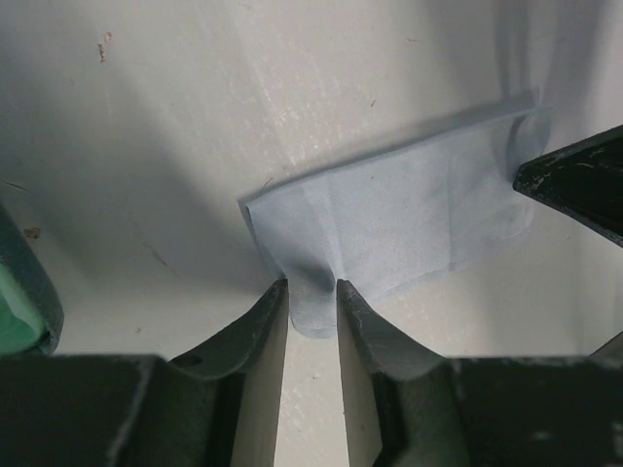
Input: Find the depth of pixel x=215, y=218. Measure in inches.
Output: Depth: 5.2 in.
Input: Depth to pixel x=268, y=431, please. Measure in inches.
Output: It's roughly 3.6 in from the lens.
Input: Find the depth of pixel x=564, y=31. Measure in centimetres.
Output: Close to 16.4 cm.
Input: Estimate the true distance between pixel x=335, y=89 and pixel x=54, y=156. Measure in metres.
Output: I'd say 0.090 m.
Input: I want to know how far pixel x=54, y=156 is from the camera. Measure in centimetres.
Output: Approximately 10.8 cm.
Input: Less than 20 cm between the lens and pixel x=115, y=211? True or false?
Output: true
